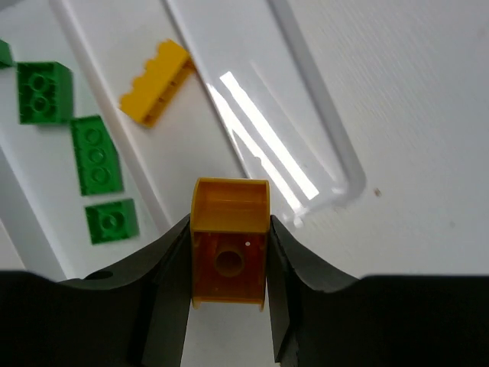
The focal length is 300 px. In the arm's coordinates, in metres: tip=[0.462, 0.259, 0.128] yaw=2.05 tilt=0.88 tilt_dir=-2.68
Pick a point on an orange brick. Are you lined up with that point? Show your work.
Orange brick: pixel (230, 230)
Going straight down, the gripper lands at: (232, 221)
Offset right in the image: about 0.000 m
Offset up in the image: about 0.000 m
Image right, in the arm's axes = (cos(yaw), sin(yaw)) = (cos(2.05), sin(2.05)) = (-0.461, 0.887)
Image up, in the arm's axes = (-sin(yaw), cos(yaw)) = (-0.887, -0.461)
Move = offset right * image right + offset up * image up = 0.000 * (-0.461, 0.887) + 0.000 * (-0.887, -0.461) = (0.000, 0.000) m
New position = tip + move = (0.462, 0.259) + (0.000, 0.000) = (0.462, 0.259) m
Length of the move = sqrt(0.000^2 + 0.000^2) = 0.000 m
Lined up (within 0.02 m)? 0.000 < 0.02, so yes
